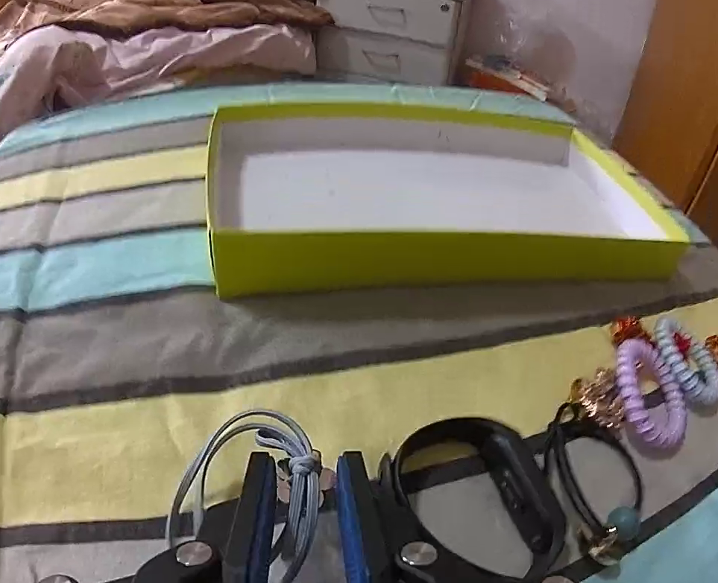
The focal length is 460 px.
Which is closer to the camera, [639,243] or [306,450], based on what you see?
[306,450]

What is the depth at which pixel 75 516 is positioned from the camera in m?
0.110

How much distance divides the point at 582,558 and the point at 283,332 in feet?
0.467

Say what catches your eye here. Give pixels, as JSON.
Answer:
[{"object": "grey-blue hair tie", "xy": [232, 444]}]

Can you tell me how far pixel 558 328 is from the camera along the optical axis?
20.6cm

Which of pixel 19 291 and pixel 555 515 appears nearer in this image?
pixel 555 515

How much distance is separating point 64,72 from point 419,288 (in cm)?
67.8

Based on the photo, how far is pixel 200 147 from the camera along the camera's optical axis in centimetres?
29.5

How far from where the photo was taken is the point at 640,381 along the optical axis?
0.189 metres

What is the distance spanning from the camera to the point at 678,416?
0.551 ft

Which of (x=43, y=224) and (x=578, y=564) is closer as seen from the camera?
(x=578, y=564)

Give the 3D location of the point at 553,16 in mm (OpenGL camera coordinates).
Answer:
(691, 966, -1279)

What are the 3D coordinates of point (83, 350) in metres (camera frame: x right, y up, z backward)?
(-0.109, -0.021, -0.157)

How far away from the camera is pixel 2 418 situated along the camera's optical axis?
0.416 ft

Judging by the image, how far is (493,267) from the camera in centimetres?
21.1

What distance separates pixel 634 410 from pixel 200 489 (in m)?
0.165

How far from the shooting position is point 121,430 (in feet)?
0.446

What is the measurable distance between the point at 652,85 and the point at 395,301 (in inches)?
56.39
